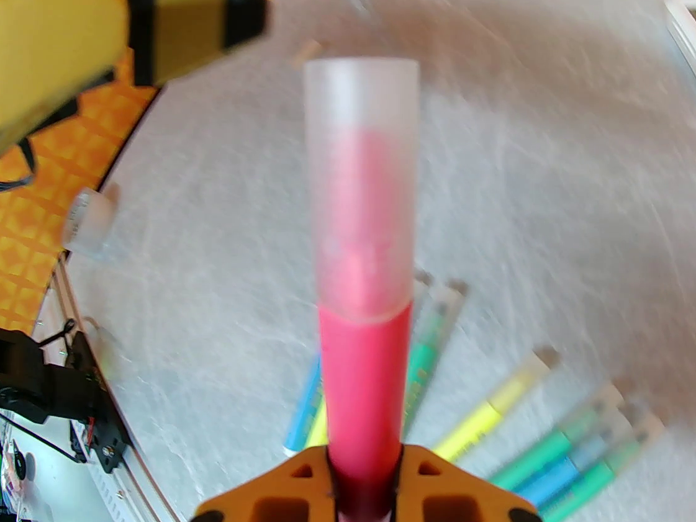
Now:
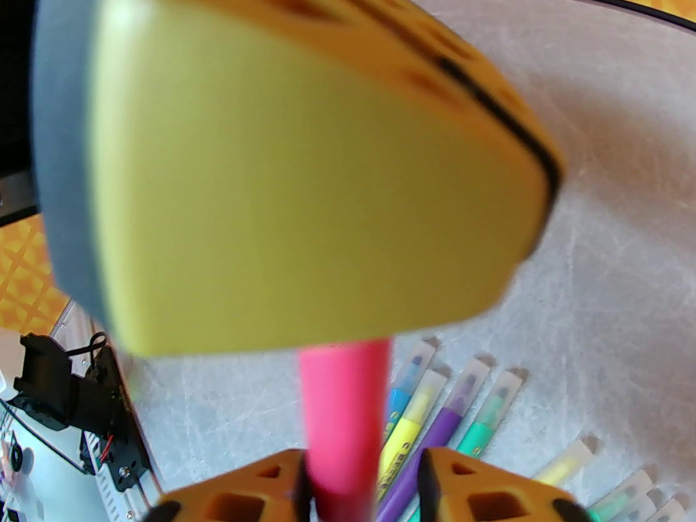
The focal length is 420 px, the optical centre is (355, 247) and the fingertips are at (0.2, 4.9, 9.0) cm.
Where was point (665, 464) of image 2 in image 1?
[635, 374]
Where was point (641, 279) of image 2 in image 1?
[580, 176]
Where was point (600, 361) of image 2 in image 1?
[545, 265]
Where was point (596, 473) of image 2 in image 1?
[557, 389]
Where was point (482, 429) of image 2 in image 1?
[426, 350]
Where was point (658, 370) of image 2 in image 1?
[611, 270]
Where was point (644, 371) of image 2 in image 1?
[596, 272]
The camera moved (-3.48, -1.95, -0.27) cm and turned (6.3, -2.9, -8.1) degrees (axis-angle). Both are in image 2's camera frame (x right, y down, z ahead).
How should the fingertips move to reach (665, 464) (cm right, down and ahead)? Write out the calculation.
In image 1: (635, 374)
Lens distortion: too large to triangulate
Depth by eye ≈ 15.9 cm
Right of the camera ≈ 17.9 cm
Down from the camera ≈ 12.5 cm
Offset = (right, down, depth) − fingertips = (17.9, 12.5, 15.9) − (0.2, 4.9, 9.0) = (17.7, 7.6, 6.9) cm
Between the fingers? no
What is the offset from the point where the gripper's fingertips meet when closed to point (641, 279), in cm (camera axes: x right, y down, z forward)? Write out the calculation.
In image 1: (580, 176)
Lens distortion: too large to triangulate
Depth by eye ≈ 22.3 cm
Right of the camera ≈ 18.6 cm
Down from the camera ≈ 2.1 cm
Offset = (right, down, depth) − fingertips = (18.6, 2.1, 22.3) − (0.2, 4.9, 9.0) = (18.4, -2.8, 13.3) cm
Between the fingers? no
